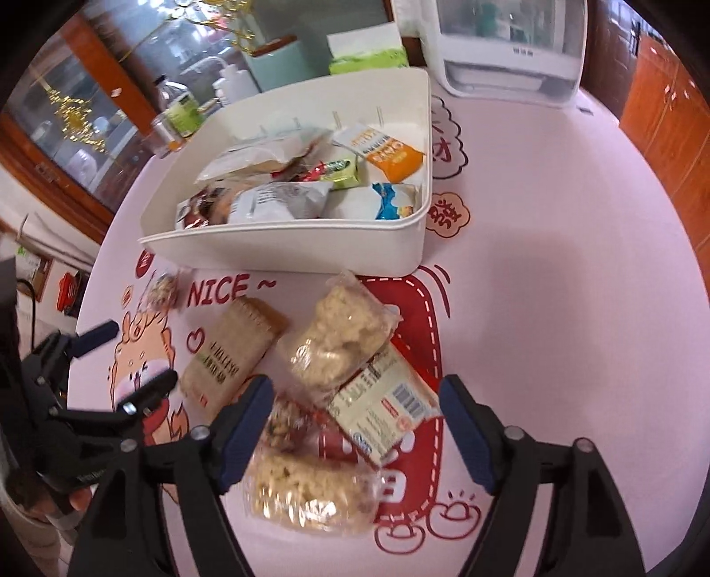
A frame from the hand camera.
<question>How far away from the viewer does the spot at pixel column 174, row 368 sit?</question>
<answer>24.9 centimetres, roughly.</answer>
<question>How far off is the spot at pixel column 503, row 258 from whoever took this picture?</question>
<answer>Around 20.9 centimetres.</answer>
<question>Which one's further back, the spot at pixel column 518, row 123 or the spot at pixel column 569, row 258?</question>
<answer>The spot at pixel column 518, row 123 lies farther out.</answer>
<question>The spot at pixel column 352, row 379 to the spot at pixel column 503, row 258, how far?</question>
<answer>The distance is about 16.3 centimetres.</answer>
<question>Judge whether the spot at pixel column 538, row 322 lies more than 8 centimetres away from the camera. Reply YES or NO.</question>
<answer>YES</answer>
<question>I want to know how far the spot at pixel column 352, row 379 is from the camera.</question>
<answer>Estimated at 19.1 centimetres.</answer>
